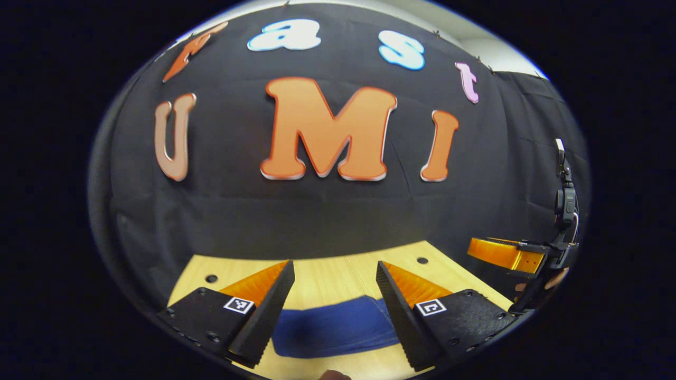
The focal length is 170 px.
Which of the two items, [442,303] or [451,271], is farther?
[451,271]

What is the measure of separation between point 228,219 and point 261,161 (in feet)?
0.83

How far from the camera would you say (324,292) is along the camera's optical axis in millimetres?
498

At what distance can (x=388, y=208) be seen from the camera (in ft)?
1.98

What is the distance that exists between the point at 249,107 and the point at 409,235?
32.74 inches

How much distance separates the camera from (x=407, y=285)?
4.03 inches

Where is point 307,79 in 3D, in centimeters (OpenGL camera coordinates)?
(-8.1, 35.4, -35.4)

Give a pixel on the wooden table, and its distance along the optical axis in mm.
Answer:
[327,277], 572 mm

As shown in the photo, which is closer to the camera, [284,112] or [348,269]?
[284,112]

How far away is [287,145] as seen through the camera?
0.43 meters

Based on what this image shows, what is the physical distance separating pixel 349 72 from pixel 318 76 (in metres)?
0.09

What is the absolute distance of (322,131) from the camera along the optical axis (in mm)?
433

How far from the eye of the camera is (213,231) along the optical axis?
19.02 inches

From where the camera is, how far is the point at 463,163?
547 mm

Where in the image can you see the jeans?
[332, 327]

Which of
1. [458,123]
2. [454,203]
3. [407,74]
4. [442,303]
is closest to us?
[442,303]

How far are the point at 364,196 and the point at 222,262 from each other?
68.8 centimetres

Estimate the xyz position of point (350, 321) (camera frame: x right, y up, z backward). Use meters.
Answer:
(0.037, -0.406, -0.343)

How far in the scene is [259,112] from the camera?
0.37 m
